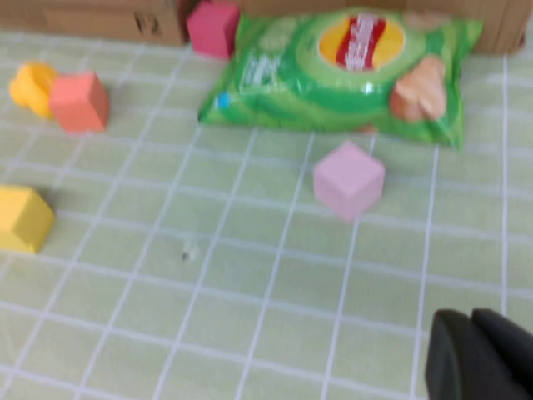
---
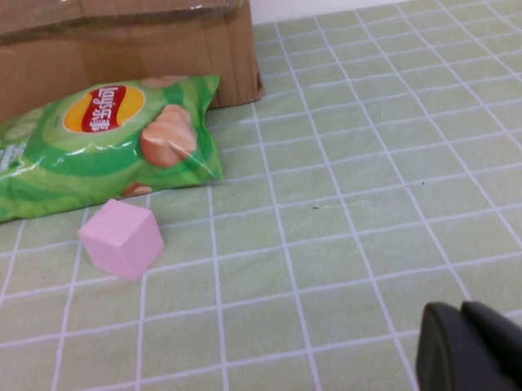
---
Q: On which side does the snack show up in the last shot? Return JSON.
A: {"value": "left"}
